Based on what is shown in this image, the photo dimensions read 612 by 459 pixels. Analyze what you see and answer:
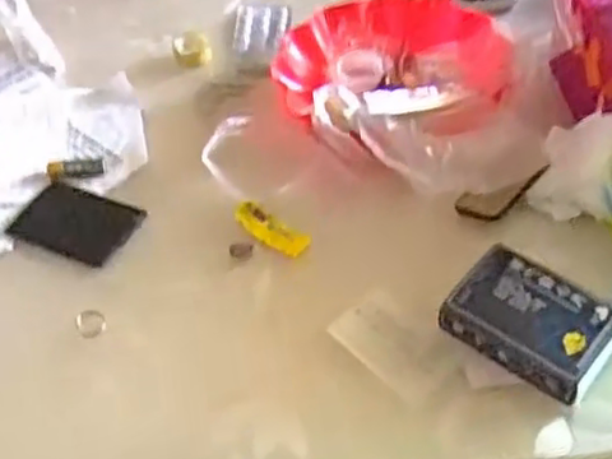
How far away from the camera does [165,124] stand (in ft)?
2.543

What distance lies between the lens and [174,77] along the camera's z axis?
0.817m

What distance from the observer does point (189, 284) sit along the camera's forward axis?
63.6 cm

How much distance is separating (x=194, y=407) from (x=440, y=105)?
301mm

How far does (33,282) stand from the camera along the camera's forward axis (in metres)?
0.645

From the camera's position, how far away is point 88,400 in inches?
22.75

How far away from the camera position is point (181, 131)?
762 mm

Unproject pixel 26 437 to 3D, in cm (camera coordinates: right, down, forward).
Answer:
(-18.4, 13.7, 55.9)

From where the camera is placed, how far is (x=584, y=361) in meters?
0.541

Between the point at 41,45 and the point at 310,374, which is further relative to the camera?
the point at 41,45

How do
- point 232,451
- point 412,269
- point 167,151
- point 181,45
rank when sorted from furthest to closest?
point 181,45
point 167,151
point 412,269
point 232,451

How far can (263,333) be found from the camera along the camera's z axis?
1.984ft

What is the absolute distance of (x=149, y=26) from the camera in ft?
3.000

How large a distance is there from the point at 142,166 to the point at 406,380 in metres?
0.302

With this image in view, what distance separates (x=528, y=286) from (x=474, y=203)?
0.100 m

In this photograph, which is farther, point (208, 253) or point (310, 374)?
point (208, 253)

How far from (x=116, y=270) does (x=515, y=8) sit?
41.9cm

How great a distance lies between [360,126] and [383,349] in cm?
18.3

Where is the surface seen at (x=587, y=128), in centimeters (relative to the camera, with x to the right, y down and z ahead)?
(22.0, -7.9, 68.4)

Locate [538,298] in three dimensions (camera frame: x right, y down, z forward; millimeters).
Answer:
(152, 46, 572)

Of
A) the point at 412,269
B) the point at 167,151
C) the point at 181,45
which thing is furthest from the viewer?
the point at 181,45

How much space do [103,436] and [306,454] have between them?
13.4 centimetres

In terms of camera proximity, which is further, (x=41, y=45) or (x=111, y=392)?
(x=41, y=45)
